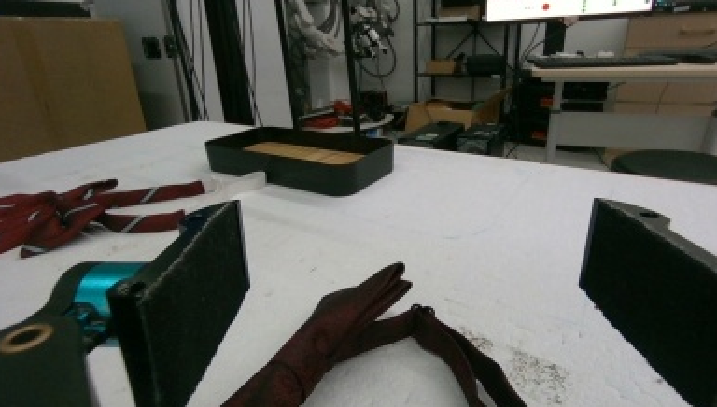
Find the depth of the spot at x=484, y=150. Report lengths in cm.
Roughly 174.0cm.

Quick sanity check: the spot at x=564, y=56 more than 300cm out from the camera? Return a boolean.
False

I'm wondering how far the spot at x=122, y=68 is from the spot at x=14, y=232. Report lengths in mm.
Roughly 1906mm.

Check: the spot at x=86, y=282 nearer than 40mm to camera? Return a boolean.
False

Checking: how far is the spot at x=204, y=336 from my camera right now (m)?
Roughly 0.078m.

